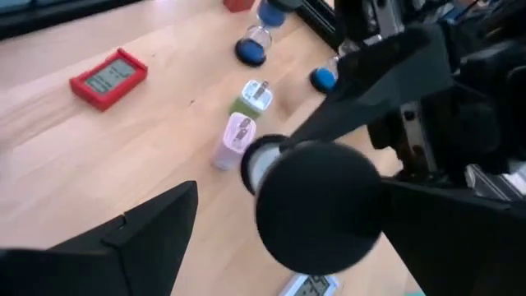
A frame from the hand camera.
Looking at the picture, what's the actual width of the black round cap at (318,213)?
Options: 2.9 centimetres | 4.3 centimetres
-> 4.3 centimetres
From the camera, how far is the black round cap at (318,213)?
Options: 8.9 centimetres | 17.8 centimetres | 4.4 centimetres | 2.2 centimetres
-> 8.9 centimetres
